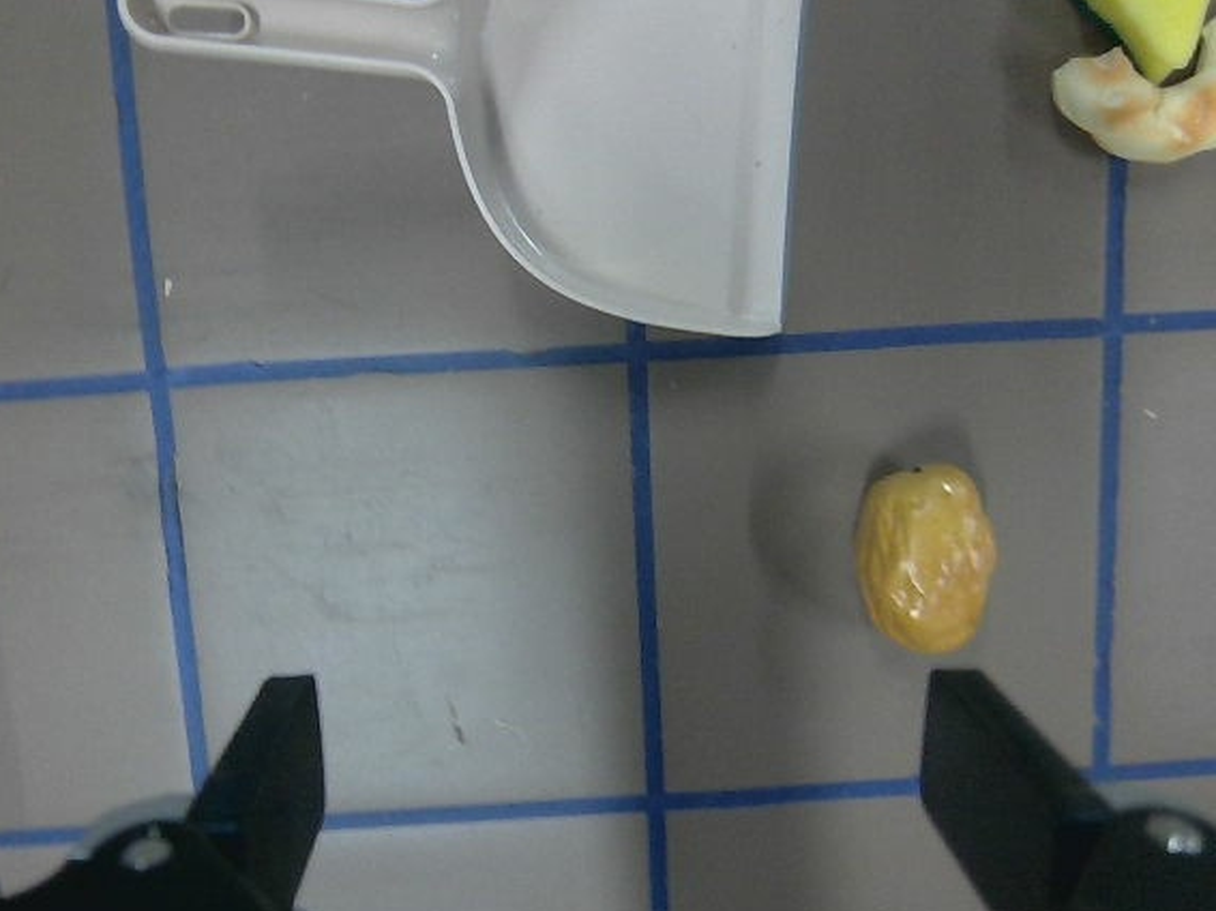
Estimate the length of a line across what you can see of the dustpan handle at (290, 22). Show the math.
Real span ≈ 15.0 cm
Endpoints: (123, 22), (453, 22)
Span in pixels = 453 - 123 = 330 px
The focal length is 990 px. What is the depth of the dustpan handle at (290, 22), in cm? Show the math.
Distance from the camera = focal length × real span / span in pixels = 990 × 15.0 / 330 = 45.0 cm
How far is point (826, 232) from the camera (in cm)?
50.0
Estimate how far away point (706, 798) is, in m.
0.510
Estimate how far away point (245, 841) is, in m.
0.105
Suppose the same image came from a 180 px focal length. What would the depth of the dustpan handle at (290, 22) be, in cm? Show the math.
Distance from the camera = focal length × real span / span in pixels = 180 × 15.0 / 330 = 8.2 cm
